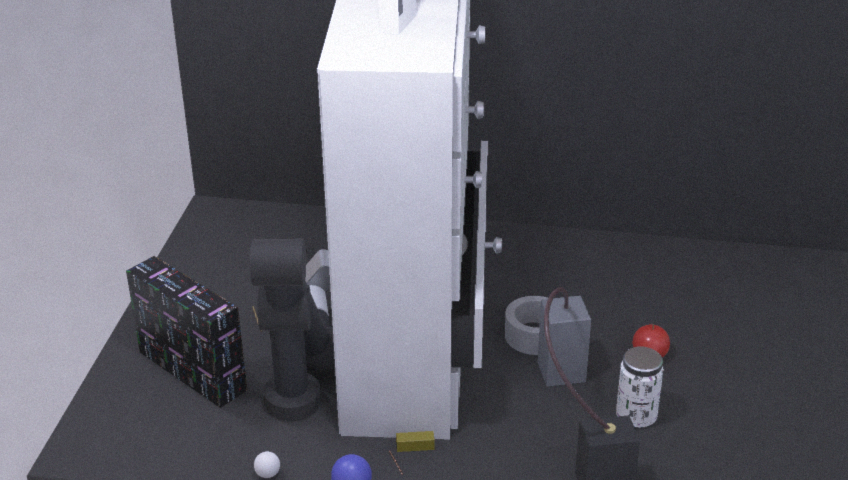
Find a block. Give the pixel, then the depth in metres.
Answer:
[415, 441], 1.985 metres

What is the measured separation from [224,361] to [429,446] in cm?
35.8

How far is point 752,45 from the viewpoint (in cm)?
228.0

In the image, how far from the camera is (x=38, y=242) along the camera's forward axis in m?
3.58

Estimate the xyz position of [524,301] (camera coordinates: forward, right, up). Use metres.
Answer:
(2.240, 0.177, -0.108)

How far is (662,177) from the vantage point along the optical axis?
2.46m

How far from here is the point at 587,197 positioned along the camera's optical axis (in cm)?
251.5

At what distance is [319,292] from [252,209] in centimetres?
44.5

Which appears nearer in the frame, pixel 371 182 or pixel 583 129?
pixel 371 182

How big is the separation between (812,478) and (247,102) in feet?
4.20

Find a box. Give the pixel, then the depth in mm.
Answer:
[188,330], 2043 mm

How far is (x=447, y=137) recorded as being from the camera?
67.34 inches

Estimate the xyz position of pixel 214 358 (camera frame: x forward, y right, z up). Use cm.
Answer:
(202.5, -33.4, -18.9)

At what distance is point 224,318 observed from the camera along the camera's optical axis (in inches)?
78.99

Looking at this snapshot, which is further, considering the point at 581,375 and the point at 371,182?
the point at 581,375

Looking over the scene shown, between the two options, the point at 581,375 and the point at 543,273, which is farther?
the point at 543,273

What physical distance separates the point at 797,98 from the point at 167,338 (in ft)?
3.96

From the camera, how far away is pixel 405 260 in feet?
6.00

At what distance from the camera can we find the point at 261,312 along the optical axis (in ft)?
6.39
